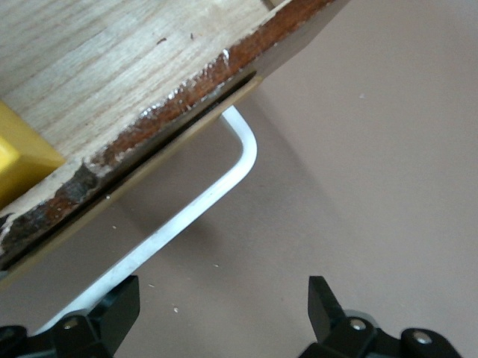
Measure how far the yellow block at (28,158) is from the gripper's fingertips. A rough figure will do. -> About 11 cm.
